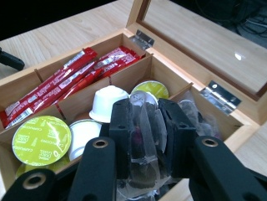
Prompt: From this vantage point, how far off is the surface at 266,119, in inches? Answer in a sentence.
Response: The surface at 266,119 lies at roughly 7.1 in from the camera.

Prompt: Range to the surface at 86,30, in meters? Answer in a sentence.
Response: The surface at 86,30 has a depth from the camera of 0.413 m.

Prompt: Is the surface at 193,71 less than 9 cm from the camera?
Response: No

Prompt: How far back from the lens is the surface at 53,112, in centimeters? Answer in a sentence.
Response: The surface at 53,112 appears at a camera distance of 19.8 cm.

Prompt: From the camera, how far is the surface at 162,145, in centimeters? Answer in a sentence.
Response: The distance from the camera to the surface at 162,145 is 8.6 cm.

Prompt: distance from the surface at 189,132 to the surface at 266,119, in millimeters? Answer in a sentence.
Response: The segment joining the surface at 189,132 and the surface at 266,119 has a length of 148 mm.

